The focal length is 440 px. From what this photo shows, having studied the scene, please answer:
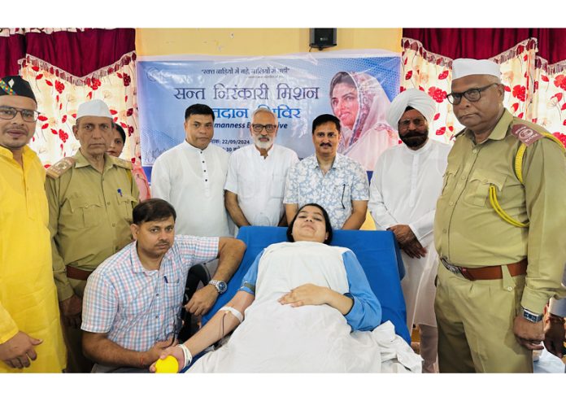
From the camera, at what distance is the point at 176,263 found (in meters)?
2.45

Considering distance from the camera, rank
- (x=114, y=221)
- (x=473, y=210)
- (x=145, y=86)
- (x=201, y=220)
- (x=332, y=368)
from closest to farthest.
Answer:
1. (x=332, y=368)
2. (x=473, y=210)
3. (x=114, y=221)
4. (x=201, y=220)
5. (x=145, y=86)

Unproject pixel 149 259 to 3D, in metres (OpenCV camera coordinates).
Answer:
(-0.71, 0.31, 2.33)

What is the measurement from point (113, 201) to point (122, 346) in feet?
2.93

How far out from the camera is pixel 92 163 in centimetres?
270

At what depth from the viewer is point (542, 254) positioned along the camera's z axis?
193cm

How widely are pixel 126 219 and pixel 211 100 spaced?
1888mm

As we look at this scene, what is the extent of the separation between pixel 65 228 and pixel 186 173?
1.05 metres

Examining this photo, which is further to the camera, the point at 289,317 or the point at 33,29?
the point at 33,29

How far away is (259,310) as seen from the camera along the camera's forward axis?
7.08 ft

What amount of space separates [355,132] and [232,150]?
4.04ft

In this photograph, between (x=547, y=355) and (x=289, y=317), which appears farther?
(x=547, y=355)

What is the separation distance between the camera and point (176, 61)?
424 cm

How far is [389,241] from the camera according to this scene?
2820 millimetres

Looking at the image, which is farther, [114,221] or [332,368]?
[114,221]

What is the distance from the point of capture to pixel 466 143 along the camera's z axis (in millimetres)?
2354

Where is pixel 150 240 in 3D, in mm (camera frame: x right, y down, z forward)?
(-687, 206, 2260)

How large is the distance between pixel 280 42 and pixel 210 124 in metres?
1.29

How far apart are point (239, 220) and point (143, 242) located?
4.07ft

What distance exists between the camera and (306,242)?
99.8 inches

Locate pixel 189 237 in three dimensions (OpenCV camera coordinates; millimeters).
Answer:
(-561, 218, 2611)

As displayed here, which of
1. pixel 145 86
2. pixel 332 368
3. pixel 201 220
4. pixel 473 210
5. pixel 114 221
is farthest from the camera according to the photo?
pixel 145 86

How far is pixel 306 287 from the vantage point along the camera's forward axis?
217cm
